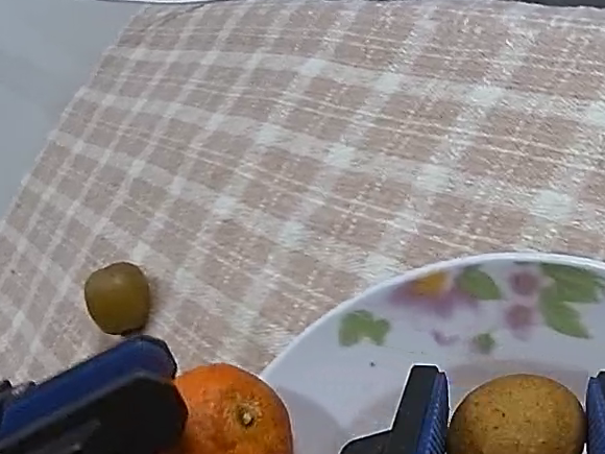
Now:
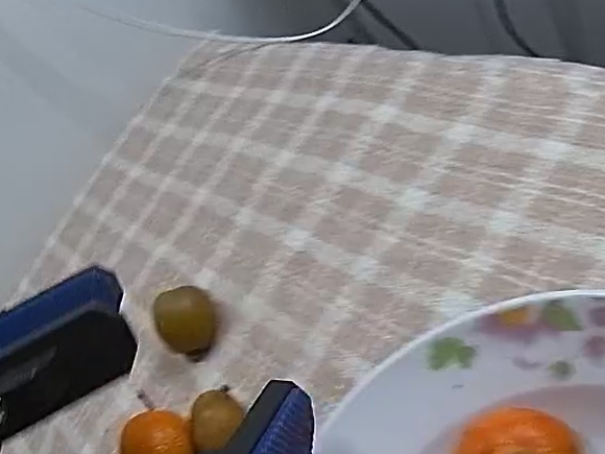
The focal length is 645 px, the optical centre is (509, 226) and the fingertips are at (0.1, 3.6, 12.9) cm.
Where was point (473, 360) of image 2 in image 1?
[386, 335]
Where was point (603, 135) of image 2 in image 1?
[540, 76]
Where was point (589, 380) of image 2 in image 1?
[513, 355]
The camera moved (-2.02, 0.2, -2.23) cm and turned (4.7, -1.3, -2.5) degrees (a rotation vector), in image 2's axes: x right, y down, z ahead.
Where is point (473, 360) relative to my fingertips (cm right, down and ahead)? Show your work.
Same point in image 1: (386, 335)
Lens distortion: small
With the camera's turn undone = (386, 335) rotated by (-4.7, 1.3, 2.5) degrees = (393, 384)
Disparity in x = 393 − 473 = -80 px
Pixels from centre = 393 − 509 = -116 px
Depth = (focal length × move right − pixels from centre × move ahead) / disparity = (645 × (-2.02) − (-116) × (-2.23)) / (-80) = (-1302.9 − 258.68) / (-80) = -1561.58 / (-80) = 19.5 cm
Right of the camera = (x − centre x) × depth / focal length = (473 − 509) × 19.5 / 645 = -1.1 cm
Down from the camera = (y − centre y) × depth / focal length = (360 − 226) × 19.5 / 645 = 4.1 cm
From the fingertips = (right, down, depth) − fingertips = (-1.1, 4.1, 19.5) − (0.1, 3.6, 12.9) = (-1.2, 0.5, 6.6) cm
Between the fingers? no
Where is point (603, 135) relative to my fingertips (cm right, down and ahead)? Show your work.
Same point in image 1: (540, 76)
Lens distortion: small
With the camera's turn undone = (540, 76) rotated by (-4.7, 1.3, 2.5) degrees = (559, 132)
Disparity in x = 559 − 603 = -44 px
Pixels from centre = 559 − 509 = 50 px
Depth = (focal length × move right − pixels from centre × move ahead) / disparity = (645 × (-2.02) − 50 × (-2.23)) / (-44) = (-1302.9 − (-111.5)) / (-44) = -1191.4 / (-44) = 27.1 cm
Right of the camera = (x − centre x) × depth / focal length = (603 − 509) × 27.1 / 645 = 3.9 cm
Down from the camera = (y − centre y) × depth / focal length = (135 − 226) × 27.1 / 645 = -3.8 cm
From the fingertips = (right, down, depth) − fingertips = (3.9, -3.8, 27.1) − (0.1, 3.6, 12.9) = (3.8, -7.4, 14.2) cm
Between the fingers? no
